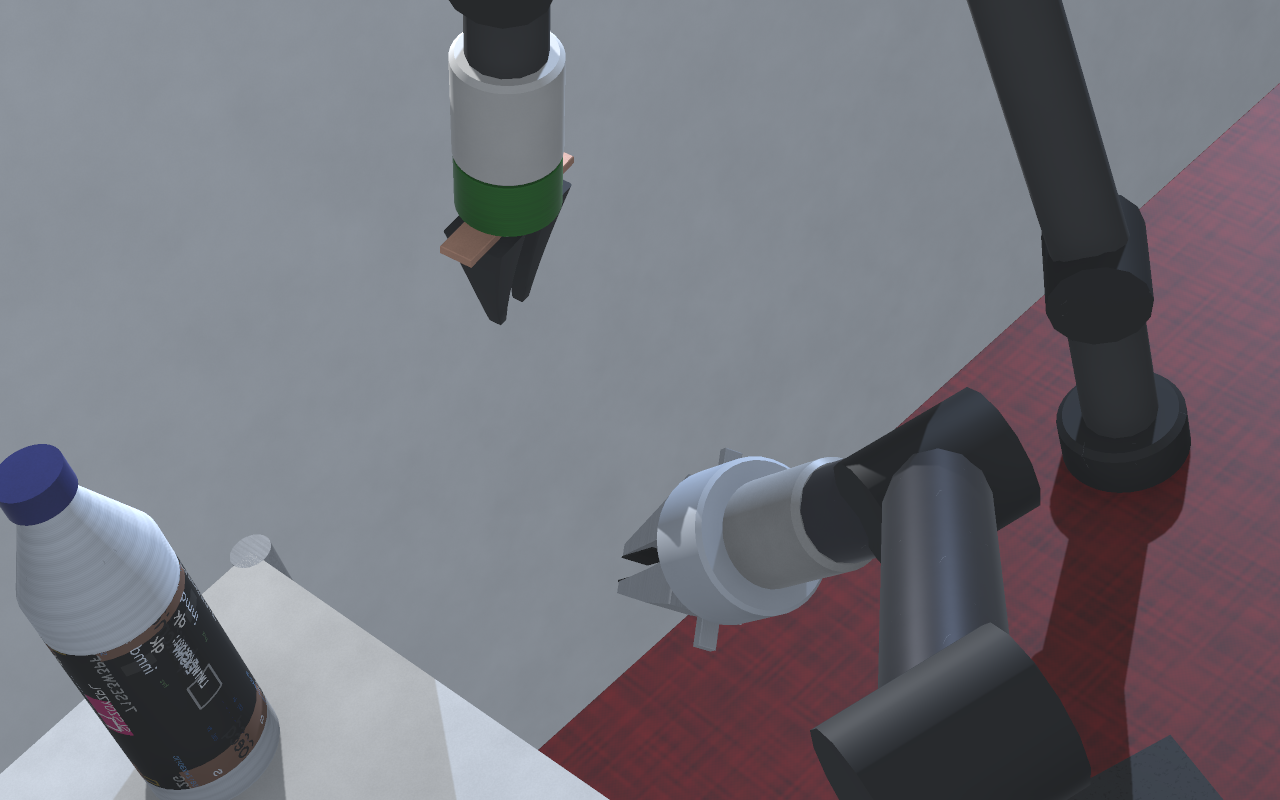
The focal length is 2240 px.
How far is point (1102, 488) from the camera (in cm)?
134.5
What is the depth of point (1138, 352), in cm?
128.9
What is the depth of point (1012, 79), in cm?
115.0
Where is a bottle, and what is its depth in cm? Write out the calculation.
Location: (134, 633)
Endpoints: (62, 666), (191, 580)
Size in the image = √((191 − 62)² + (666 − 580)²) = 155 px
Actual size ≈ 6.0 cm
Depth = focal length × actual size / size in the image = 2240 × 6.0 / 155 = 86.7 cm
